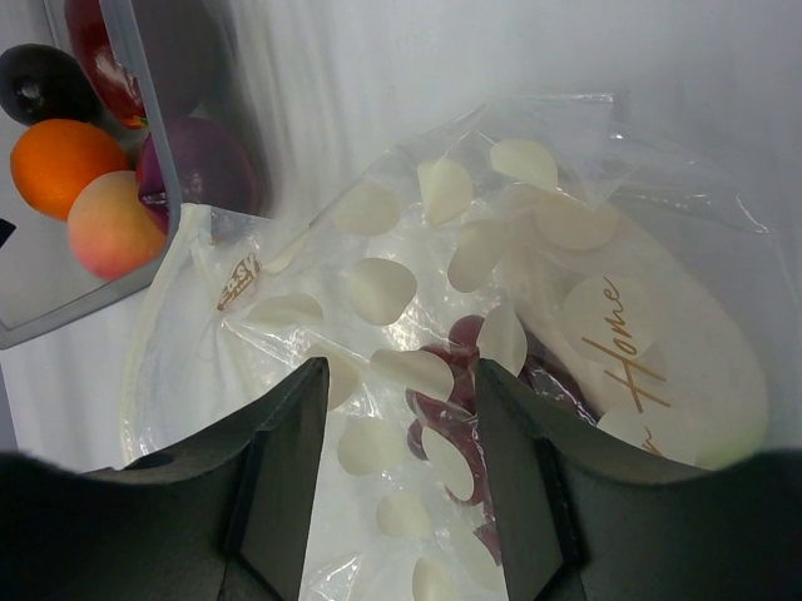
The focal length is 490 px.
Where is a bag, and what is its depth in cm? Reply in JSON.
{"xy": [541, 238], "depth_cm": 17.0}
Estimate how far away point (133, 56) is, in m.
0.222
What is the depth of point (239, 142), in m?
0.322
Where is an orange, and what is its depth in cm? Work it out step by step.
Location: (59, 155)
Edges: (21, 195), (100, 130)
Apparent span = sqrt((100 - 21)**2 + (195 - 130)**2) = 102 px
Actual span ~ 7.2 cm
Distance from the camera = focal length * actual span / apparent span = 490 * 7.2 / 102 = 34.6 cm
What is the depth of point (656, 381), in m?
0.152
